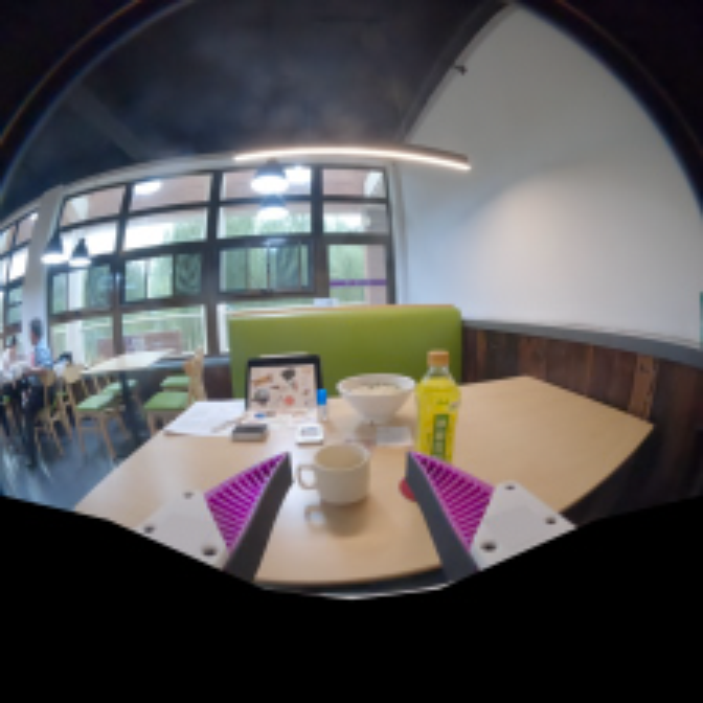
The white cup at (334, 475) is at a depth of 35.5 centimetres.
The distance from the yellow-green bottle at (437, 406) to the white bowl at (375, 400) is 25.5 centimetres.
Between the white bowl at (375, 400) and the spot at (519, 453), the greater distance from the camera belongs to the white bowl at (375, 400).
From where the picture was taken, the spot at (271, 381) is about 86.2 centimetres away.
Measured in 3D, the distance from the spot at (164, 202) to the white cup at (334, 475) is 369.7 centimetres.
